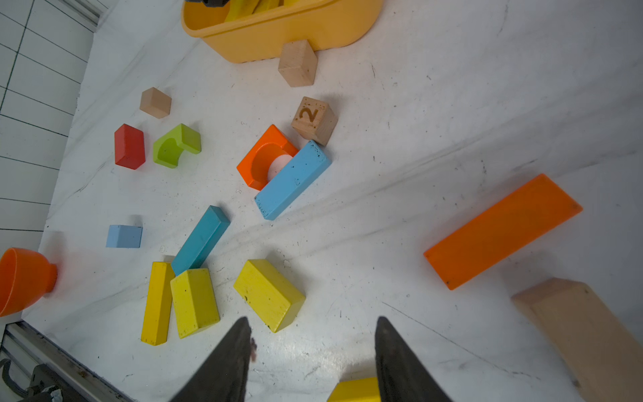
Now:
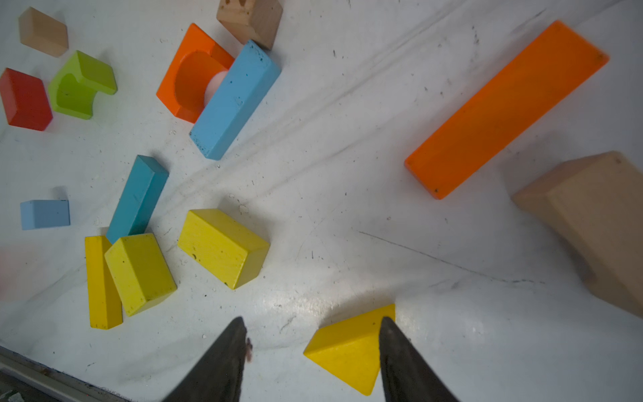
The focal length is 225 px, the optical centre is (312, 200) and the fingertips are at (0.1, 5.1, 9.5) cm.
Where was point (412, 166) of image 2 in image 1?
[429, 258]
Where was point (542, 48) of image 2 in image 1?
[532, 191]
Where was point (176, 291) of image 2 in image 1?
[218, 323]
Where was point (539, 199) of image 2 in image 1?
[528, 308]
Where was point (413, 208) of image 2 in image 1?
[429, 291]
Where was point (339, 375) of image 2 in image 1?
out of view
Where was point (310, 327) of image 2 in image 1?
[331, 379]
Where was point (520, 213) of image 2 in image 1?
[518, 314]
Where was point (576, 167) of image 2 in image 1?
[556, 288]
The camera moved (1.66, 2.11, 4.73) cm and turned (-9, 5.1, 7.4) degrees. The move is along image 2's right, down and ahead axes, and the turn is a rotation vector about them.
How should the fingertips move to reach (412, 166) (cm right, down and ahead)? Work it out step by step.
Match in image 1: (429, 258)
Lens distortion: small, but non-square pixels can throw off triangulation
Depth by eye ≈ 13.0 cm
Right of the camera ≈ 5.8 cm
Down from the camera ≈ -1.8 cm
From the fingertips = (right, down, depth) - fingertips = (5.8, -1.8, 13.0) - (0.1, 5.1, 9.5) = (5.7, -6.9, 3.5) cm
Between the fingers? no
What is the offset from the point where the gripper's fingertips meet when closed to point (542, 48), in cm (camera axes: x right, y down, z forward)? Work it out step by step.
Match in image 1: (532, 191)
Lens distortion: small, but non-square pixels can throw off triangulation
Depth by eye ≈ 11.0 cm
Right of the camera ≈ 11.3 cm
Down from the camera ≈ -6.9 cm
From the fingertips = (right, down, depth) - fingertips = (11.3, -6.9, 11.0) - (0.1, 5.1, 9.5) = (11.2, -12.0, 1.5) cm
Between the fingers? no
